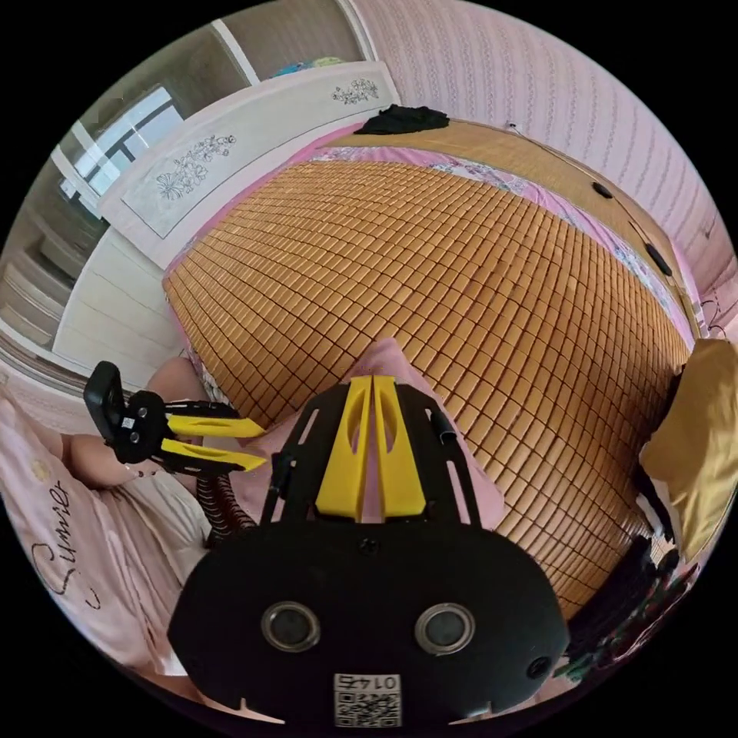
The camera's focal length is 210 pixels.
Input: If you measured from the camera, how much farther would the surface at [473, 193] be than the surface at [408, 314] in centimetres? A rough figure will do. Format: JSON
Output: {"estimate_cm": 7}
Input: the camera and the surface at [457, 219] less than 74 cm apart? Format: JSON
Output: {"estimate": true}
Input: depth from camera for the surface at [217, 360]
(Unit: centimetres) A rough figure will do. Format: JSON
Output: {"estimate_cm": 38}
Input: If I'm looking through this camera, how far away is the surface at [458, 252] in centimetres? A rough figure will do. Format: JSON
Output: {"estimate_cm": 35}
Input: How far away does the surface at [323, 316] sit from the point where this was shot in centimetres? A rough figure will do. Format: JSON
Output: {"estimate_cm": 35}
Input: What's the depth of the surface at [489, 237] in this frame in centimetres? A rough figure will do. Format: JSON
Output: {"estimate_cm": 35}
